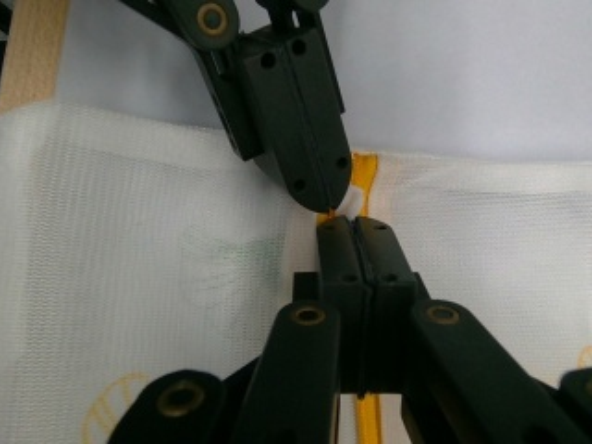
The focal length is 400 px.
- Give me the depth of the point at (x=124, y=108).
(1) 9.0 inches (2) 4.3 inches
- (2)
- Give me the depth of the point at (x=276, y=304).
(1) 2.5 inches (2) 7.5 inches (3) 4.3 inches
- (3)
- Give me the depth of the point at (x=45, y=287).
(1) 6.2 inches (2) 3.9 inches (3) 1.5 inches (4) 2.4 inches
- (2)
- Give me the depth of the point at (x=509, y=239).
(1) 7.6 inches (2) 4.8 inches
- (2)
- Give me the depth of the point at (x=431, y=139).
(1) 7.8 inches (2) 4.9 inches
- (2)
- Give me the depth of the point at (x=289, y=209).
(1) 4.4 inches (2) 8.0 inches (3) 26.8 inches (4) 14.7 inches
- (1)
